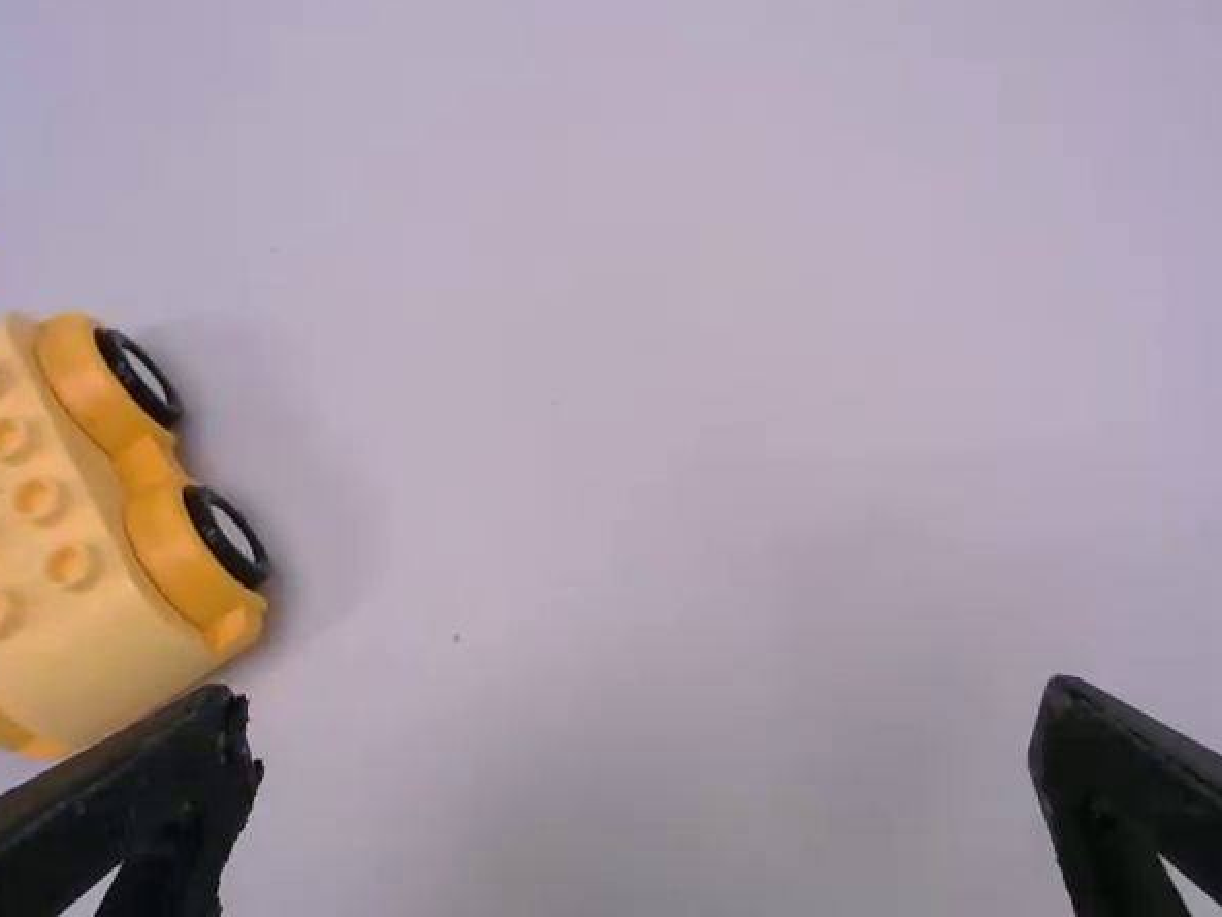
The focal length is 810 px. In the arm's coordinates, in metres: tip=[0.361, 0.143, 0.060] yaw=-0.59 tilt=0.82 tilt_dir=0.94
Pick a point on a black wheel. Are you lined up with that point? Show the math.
Black wheel: pixel (228, 535)
Going straight down, the gripper lands at: (627, 733)
Gap right in the picture ≈ -0.090 m
Gap up in the picture ≈ 0.042 m
Picture right, in the arm's axes = (cos(yaw), sin(yaw)) = (cos(-0.59), sin(-0.59)) = (0.831, -0.556)
Picture up, in the arm's axes = (-sin(yaw), cos(yaw)) = (0.556, 0.831)
Move = gap right × picture right + gap up × picture up = -0.090 × (0.831, -0.556) + 0.042 × (0.556, 0.831) = (-0.051, 0.085) m
Goal = tip + move = (0.361, 0.143) + (-0.051, 0.085) = (0.310, 0.228) m
Length of the move = √((-0.051)² + 0.085²) = 0.099 m
Lined up (within 0.02 m)? 0.099 ≥ 0.02, so no
